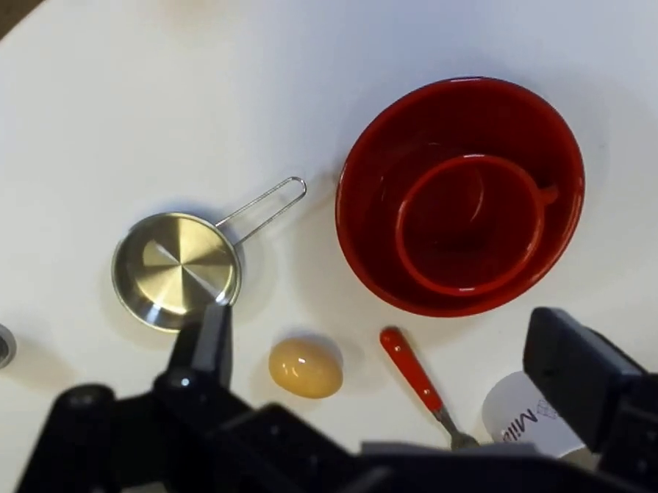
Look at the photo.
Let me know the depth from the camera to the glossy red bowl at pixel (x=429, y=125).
Approximately 37.5 cm.
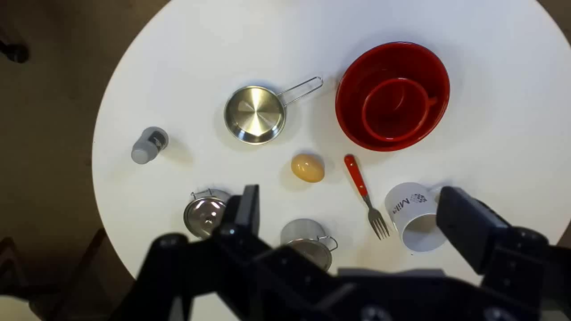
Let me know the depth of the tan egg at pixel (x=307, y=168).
Approximately 55.5 cm.
